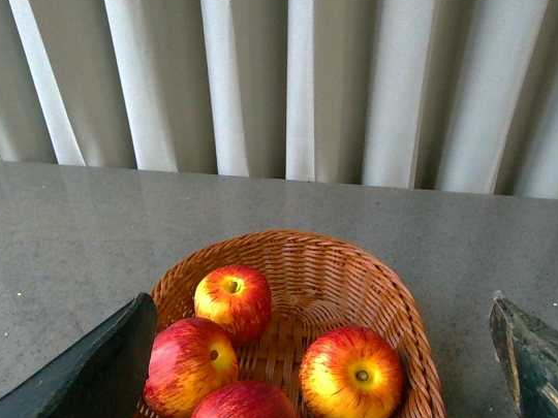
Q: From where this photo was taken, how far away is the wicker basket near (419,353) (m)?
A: 0.296 meters.
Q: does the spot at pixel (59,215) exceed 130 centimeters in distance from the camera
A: No.
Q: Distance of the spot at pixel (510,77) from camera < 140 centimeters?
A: Yes.
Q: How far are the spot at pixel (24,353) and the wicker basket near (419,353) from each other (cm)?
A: 36.5 centimeters.
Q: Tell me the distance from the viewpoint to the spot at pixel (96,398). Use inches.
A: 2.9 inches.
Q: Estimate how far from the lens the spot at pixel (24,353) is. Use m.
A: 0.394 meters.
